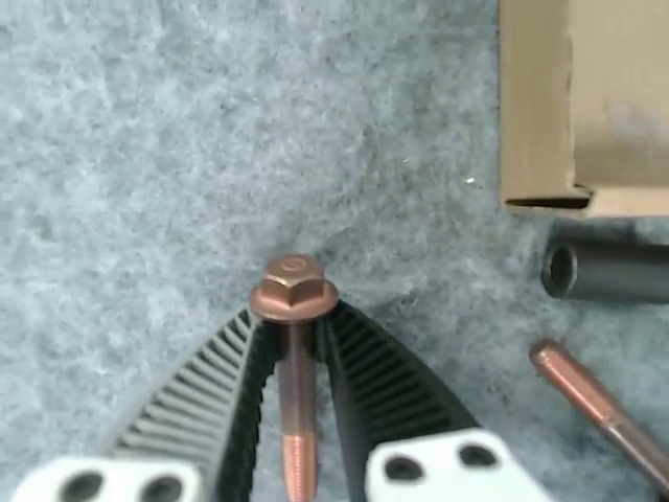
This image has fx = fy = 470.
1. What's the depth of the copper bolt near 295,389 in this frame in cm? Number only.
11.9
2. From this vantage point, how far off is the surface at 317,358 in cm? Number only.
11.9
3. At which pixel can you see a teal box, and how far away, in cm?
Teal box not visible
4. Judging by depth only, is the surface at 463,417 nearer to the viewer than the surface at 127,133? (Y/N)
Y
5. Is there a loose bolt in view? (Y/N)
Y
